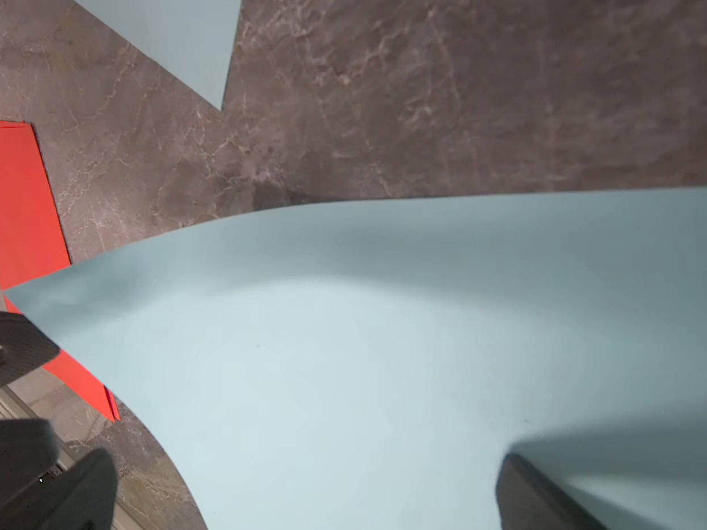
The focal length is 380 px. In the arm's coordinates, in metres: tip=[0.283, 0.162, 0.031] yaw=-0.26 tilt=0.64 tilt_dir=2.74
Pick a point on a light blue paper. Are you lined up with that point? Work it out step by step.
Light blue paper: at (335, 350)
Going straight down, the gripper lands at: (358, 409)
Offset right in the picture ≈ -0.009 m
Offset up in the picture ≈ 0.015 m
Picture right, in the arm's axes = (cos(yaw), sin(yaw)) = (cos(-0.26), sin(-0.26)) = (0.966, -0.257)
Picture up, in the arm's axes = (-sin(yaw), cos(yaw)) = (0.257, 0.966)
Move = offset right × picture right + offset up × picture up = -0.009 × (0.966, -0.257) + 0.015 × (0.257, 0.966) = (-0.005, 0.017) m
New position = tip + move = (0.283, 0.162) + (-0.005, 0.017) = (0.278, 0.179) m
Distance to move = √((-0.005)² + 0.017²) = 0.018 m
Lined up (within 0.02 m)? 0.018 < 0.02, so yes
